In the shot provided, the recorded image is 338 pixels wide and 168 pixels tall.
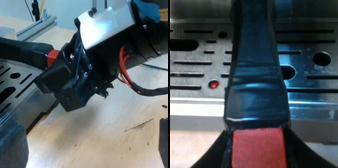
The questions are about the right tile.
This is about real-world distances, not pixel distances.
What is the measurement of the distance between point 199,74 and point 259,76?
0.14 meters

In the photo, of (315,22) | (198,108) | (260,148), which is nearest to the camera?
(260,148)

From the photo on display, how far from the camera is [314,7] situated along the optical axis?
0.25 m

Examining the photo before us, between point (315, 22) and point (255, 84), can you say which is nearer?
point (255, 84)

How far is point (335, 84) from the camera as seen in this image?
8.43 inches

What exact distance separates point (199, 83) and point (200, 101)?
2.1 cm

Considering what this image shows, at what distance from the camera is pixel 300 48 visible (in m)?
0.24

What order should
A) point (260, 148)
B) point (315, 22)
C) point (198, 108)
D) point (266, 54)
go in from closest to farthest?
point (260, 148)
point (266, 54)
point (198, 108)
point (315, 22)

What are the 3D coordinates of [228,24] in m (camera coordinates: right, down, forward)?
(-0.032, -0.073, 0.268)

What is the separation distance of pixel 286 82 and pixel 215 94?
73 millimetres

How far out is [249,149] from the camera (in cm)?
8.2

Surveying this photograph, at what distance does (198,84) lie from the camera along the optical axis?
223 mm

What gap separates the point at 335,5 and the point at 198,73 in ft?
0.56

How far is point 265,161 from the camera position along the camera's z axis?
8.1cm

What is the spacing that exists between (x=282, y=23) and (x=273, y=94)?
7.38 inches

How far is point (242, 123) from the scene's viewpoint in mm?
88

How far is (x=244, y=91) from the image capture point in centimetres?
9.5

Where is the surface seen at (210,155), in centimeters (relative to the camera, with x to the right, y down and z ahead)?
(-1.6, 2.6, 7.7)

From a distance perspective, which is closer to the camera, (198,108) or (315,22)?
(198,108)

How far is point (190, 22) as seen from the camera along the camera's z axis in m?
0.27

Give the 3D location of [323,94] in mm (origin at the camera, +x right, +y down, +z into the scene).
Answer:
(67, 10, 209)

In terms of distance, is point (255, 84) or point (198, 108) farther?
point (198, 108)

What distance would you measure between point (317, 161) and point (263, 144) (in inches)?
0.82
